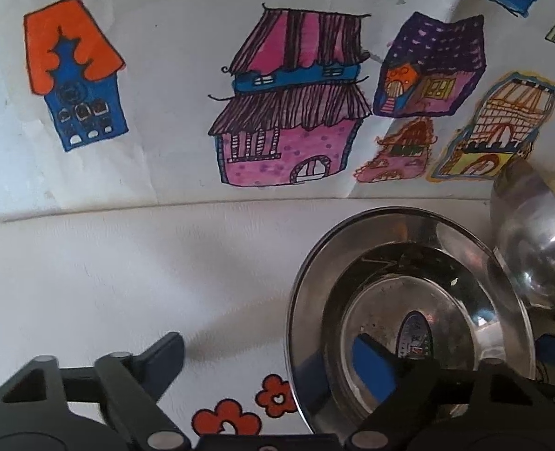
(1) How far back from pixel (x=396, y=420) is pixel (x=294, y=215) along the optical axis? Tell me briefly.
Solution: My estimate is 15.5 centimetres.
(2) How far is pixel (x=402, y=216) away from pixel (x=212, y=234)? Tell me briefly.
Solution: 11.2 centimetres
(3) Tell me the distance from the camera to pixel (x=224, y=241). Tell me briefly.
Solution: It's roughly 20.0 centimetres from the lens.
(4) How far do you reckon pixel (x=460, y=267) is from pixel (x=52, y=369)? Tell me briefly.
Solution: roughly 21.4 centimetres
